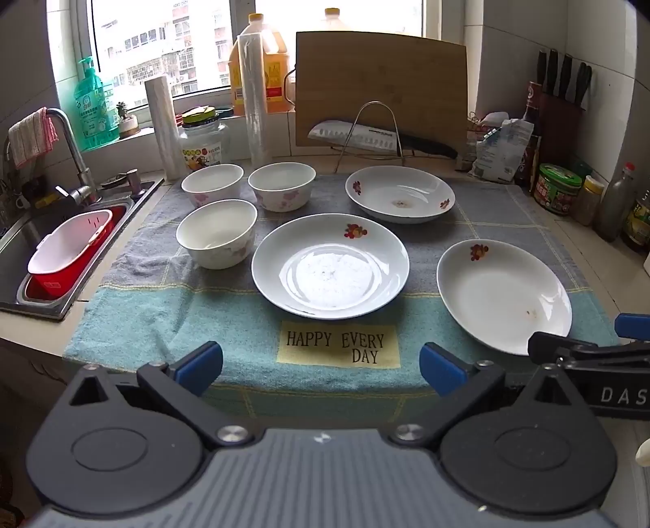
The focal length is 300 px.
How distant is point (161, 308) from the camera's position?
28.4cm

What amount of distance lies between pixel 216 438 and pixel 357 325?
225mm

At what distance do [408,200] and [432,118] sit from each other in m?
0.182

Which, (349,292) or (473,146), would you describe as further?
(473,146)

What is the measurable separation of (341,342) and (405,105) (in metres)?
0.424

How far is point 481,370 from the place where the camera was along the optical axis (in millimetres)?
84

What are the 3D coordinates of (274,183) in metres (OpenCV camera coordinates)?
(-0.079, -0.132, 0.427)

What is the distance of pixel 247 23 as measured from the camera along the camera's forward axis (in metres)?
0.448

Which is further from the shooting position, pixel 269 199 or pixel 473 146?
pixel 473 146

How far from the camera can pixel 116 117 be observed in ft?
1.751

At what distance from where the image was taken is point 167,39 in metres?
0.522

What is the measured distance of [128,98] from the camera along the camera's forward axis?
1.878 feet

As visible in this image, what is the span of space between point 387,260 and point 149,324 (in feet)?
0.857

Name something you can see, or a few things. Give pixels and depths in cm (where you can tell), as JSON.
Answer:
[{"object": "rack", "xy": [349, 135], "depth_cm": 47.2}, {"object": "cutting board", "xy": [380, 87], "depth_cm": 44.6}, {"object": "sink", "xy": [37, 244]}]

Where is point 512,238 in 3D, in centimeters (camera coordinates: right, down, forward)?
(26.2, -4.9, 37.1)

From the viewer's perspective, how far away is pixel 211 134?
472 mm

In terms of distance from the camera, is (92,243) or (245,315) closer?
(245,315)

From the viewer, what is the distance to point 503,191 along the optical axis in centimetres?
47.3
